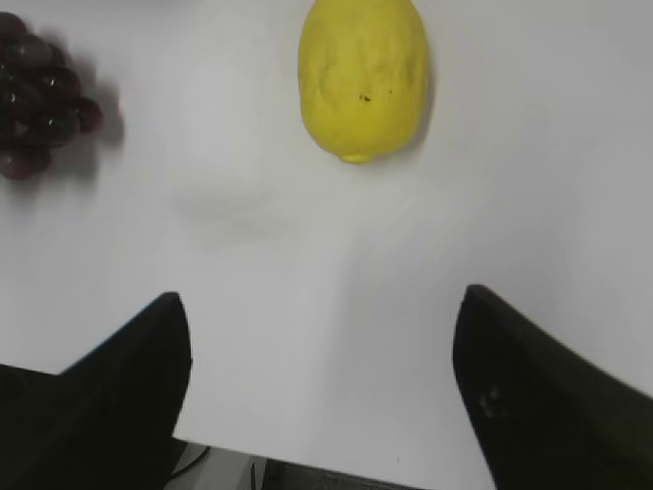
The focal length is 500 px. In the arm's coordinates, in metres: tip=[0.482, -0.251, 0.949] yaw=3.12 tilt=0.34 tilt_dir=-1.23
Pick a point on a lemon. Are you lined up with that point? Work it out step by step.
Lemon: pixel (363, 74)
Where the gripper would land: (354, 236)
Offset right in the image: about 0.006 m
Offset up in the image: about 0.081 m
Image right, in the arm's axes = (cos(yaw), sin(yaw)) = (cos(3.12), sin(3.12)) = (-1.000, 0.022)
Image up, in the arm's axes = (-sin(yaw), cos(yaw)) = (-0.022, -1.000)
Move = offset right * image right + offset up * image up = 0.006 * (-1.000, 0.022) + 0.081 * (-0.022, -1.000) = (-0.008, -0.081) m
Goal = tip + move = (0.482, -0.251) + (-0.008, -0.081) = (0.474, -0.332) m
Length of the move = sqrt((-0.008)^2 + (-0.081)^2) = 0.081 m
Lined up (within 0.02 m)? 0.081 >= 0.02, so no
